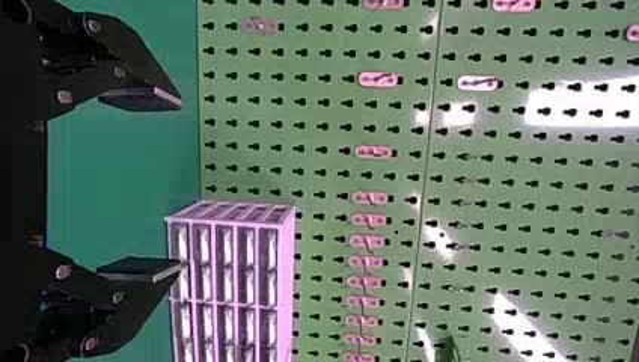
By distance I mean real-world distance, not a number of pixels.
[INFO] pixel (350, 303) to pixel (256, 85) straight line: 53.6 centimeters
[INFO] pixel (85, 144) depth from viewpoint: 41.1 centimeters
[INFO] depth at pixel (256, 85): 68.9 centimeters
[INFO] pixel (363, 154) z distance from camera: 69.7 centimeters
